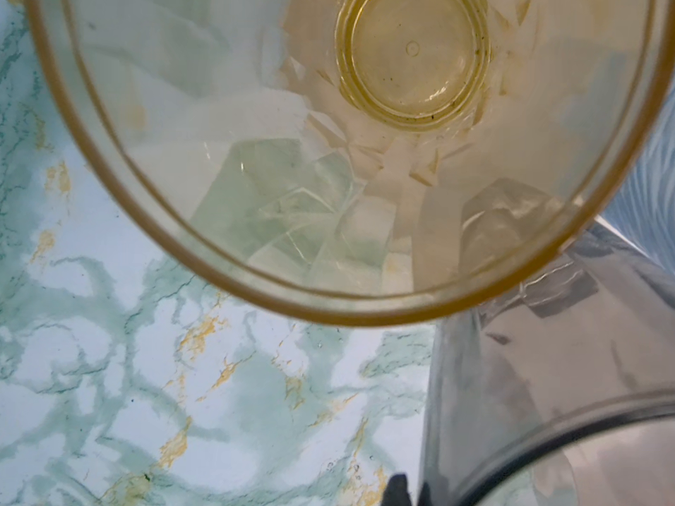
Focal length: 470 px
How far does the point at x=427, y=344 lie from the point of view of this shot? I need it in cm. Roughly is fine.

Roughly 23 centimeters

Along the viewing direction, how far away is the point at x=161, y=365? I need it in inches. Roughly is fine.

Roughly 10 inches

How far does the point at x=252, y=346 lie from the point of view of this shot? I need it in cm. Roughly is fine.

Roughly 25 centimeters

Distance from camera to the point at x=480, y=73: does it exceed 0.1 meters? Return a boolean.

True

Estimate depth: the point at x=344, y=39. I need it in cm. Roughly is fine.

Roughly 18 centimeters

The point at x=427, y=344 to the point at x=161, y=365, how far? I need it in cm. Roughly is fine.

Roughly 14 centimeters

